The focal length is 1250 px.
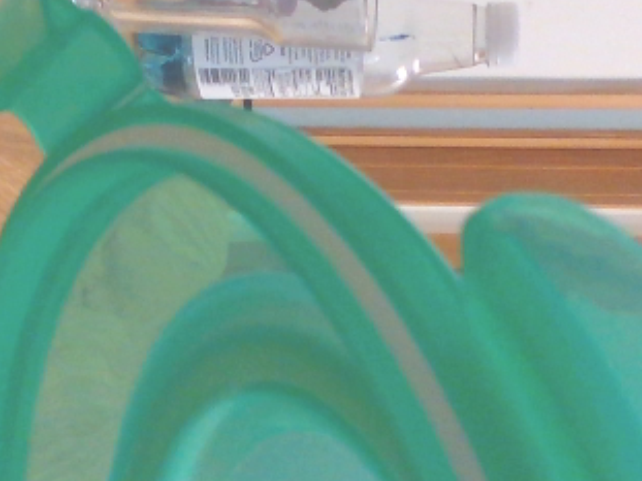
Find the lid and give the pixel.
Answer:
[236,440]

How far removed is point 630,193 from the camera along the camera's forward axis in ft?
8.489

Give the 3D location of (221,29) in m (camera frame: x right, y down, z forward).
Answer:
(-0.048, -0.101, 0.597)

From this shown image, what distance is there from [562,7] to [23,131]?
738mm

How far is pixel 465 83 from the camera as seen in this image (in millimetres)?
1491

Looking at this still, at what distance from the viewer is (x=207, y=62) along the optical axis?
0.698 metres

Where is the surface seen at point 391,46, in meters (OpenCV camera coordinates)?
(0.039, -0.108, 0.691)

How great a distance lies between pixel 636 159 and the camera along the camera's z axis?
259.9cm

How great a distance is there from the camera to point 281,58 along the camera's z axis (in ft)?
2.267

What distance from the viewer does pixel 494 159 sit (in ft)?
8.422

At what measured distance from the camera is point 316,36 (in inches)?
23.57

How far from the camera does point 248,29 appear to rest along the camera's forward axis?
596 millimetres
